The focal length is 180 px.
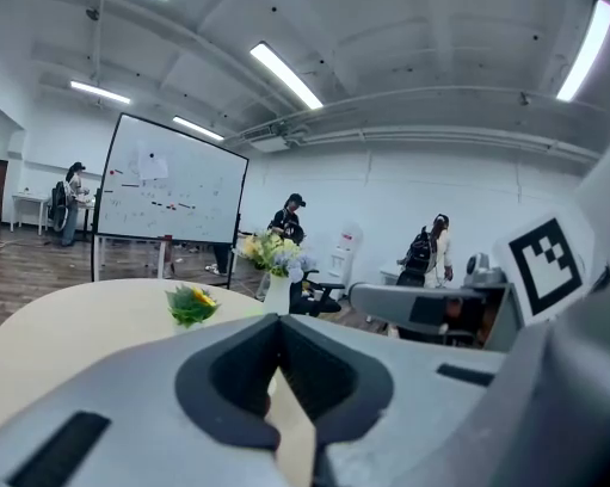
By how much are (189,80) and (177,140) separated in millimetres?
2560

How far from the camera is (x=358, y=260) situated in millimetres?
3004

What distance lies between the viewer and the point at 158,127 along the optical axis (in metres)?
0.90

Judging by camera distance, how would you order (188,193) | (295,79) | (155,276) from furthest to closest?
(155,276), (295,79), (188,193)

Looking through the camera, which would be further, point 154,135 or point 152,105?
point 152,105

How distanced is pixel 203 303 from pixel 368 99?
3.48 metres

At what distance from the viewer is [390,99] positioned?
2307mm

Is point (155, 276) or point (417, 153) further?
point (417, 153)

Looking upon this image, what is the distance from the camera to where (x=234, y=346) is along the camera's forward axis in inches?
2.70

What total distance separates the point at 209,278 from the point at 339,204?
256.4 centimetres

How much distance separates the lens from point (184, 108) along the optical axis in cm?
264.9

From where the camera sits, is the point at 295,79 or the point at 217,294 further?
the point at 295,79

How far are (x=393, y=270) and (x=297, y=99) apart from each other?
331.6 cm

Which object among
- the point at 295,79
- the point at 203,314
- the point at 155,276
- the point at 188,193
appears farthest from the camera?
the point at 155,276

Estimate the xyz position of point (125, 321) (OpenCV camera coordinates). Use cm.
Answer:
(-53.9, 26.3, 38.1)

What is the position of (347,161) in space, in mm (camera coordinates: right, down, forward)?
(834, -1513, 3161)

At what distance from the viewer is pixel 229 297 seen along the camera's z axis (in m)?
0.79

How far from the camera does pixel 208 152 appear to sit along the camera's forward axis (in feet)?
4.17

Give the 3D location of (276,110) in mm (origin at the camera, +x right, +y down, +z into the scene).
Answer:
(-507, -2629, 2971)

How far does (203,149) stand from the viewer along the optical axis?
4.057ft

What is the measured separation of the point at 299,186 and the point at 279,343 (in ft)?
12.45

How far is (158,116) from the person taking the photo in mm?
2590

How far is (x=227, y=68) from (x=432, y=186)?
3.68m
